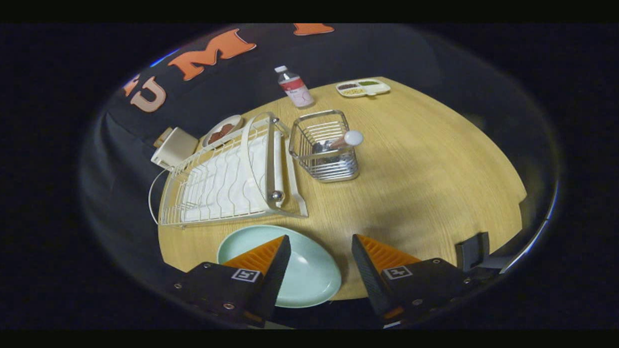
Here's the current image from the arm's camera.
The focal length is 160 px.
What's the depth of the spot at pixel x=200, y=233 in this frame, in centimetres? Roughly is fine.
31 cm
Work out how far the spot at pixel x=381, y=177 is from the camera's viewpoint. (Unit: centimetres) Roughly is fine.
23 cm
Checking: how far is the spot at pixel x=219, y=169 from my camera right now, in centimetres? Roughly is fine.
40 cm
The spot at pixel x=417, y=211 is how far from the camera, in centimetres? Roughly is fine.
18 cm
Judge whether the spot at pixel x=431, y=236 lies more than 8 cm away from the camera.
Yes
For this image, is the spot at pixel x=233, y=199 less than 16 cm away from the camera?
No
